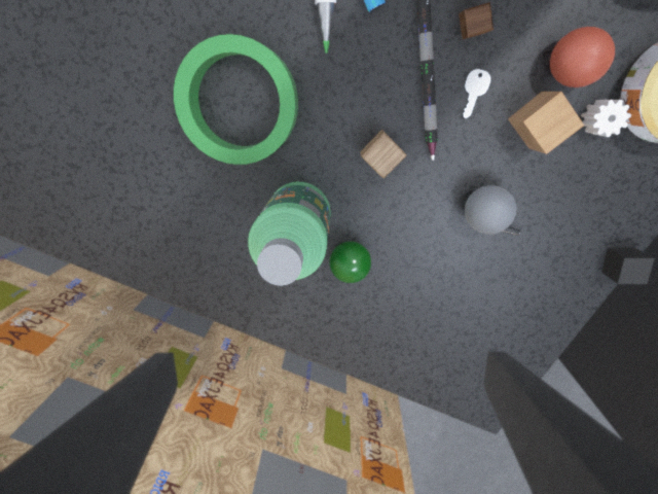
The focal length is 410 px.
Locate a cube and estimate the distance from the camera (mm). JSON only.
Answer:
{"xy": [382, 153], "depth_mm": 344}

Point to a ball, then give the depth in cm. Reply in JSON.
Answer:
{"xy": [350, 261], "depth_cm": 36.9}

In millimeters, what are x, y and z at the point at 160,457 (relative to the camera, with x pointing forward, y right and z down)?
(494, -204, 255)

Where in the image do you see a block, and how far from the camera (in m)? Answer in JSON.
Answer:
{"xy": [476, 21], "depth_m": 0.313}

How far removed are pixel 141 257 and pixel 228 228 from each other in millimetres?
99

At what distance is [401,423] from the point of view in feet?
2.43

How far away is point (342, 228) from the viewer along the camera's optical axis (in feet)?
1.30

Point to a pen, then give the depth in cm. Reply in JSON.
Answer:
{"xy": [428, 73], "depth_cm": 33.6}

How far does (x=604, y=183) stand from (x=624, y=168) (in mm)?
20

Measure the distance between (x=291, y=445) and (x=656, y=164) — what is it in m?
0.55

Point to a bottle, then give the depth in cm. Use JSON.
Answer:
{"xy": [290, 234], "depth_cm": 28.7}

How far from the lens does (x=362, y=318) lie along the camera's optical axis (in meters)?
0.43

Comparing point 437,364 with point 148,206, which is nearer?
point 148,206

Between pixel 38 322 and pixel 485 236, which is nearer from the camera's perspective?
pixel 485 236

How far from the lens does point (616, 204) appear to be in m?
0.38

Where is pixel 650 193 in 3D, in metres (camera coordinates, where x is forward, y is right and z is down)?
(0.374, 0.295, -0.049)

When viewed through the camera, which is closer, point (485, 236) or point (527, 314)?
point (485, 236)

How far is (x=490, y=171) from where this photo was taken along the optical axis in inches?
14.66

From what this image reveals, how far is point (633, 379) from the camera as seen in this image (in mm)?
660

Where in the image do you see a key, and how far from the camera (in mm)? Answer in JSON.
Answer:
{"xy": [475, 87], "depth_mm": 344}

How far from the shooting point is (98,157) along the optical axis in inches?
15.05

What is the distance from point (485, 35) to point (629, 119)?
0.14 metres

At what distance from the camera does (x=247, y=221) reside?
39.9cm
